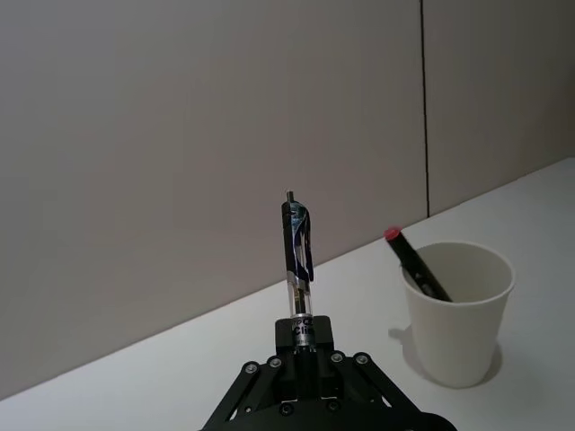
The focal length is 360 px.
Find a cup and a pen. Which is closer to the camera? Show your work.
Cup: at (454, 332), depth ≈ 27.6 cm
Pen: at (411, 262), depth ≈ 30.4 cm
Comparison: 27.6 < 30.4
Closer: cup
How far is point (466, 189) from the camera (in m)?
0.60
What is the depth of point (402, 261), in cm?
30.8
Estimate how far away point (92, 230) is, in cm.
38.0
